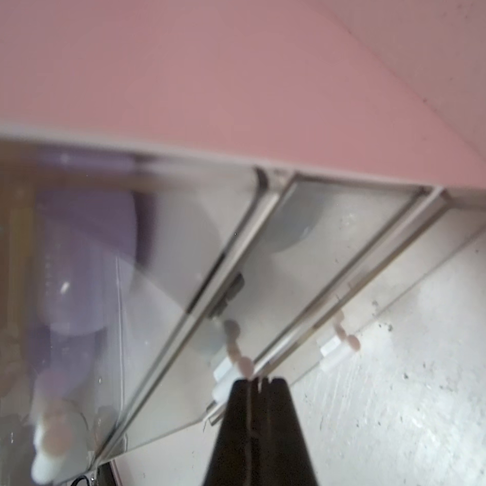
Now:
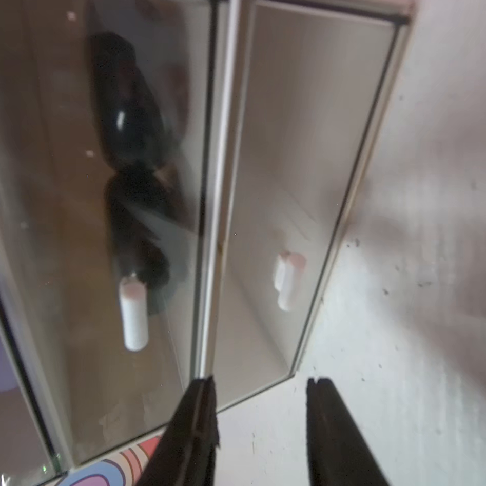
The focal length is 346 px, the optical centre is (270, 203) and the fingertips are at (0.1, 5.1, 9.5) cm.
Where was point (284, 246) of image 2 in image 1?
[341, 325]
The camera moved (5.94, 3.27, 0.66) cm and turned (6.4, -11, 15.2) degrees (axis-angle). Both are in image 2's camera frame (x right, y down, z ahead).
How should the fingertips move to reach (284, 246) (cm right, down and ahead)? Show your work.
Match in image 1: (341, 325)
Lens distortion: small
Without the rotation = (341, 325) rotated by (-6.4, 11, -15.2) degrees = (458, 345)
Parallax in x = 458 - 284 = 174 px
Pixels from centre = 458 - 270 = 188 px
Depth = (focal length · move right - pixels from centre · move ahead) / parallax = (346 · 5.94 - 188 · 0.66) / 174 = (2055.24 - 124.08) / 174 = 1931.16 / 174 = 11.1 cm
Right of the camera = (x - centre x) · depth / focal length = (284 - 270) · 11.1 / 346 = 0.4 cm
Down from the camera = (y - centre y) · depth / focal length = (246 - 203) · 11.1 / 346 = 1.4 cm
From the fingertips = (right, down, depth) - fingertips = (0.4, 1.4, 11.1) - (0.1, 5.1, 9.5) = (0.3, -3.7, 1.6) cm
Would closing now pinch that exact spot? no
